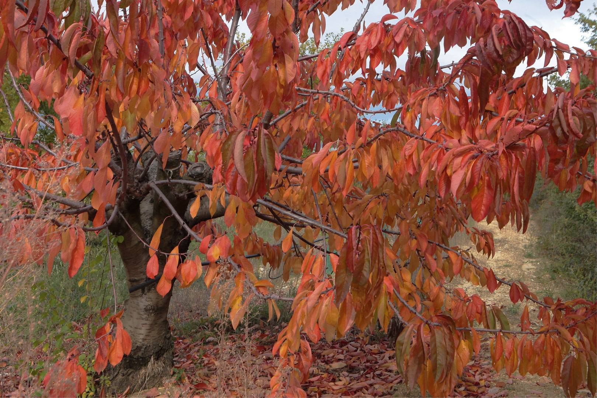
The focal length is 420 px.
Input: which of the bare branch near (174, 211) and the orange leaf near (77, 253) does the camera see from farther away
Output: the bare branch
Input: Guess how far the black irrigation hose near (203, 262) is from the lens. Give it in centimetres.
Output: 204.2 centimetres
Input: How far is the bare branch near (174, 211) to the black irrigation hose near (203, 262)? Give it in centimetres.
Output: 47.8 centimetres
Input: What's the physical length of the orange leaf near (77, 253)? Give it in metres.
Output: 0.165 metres
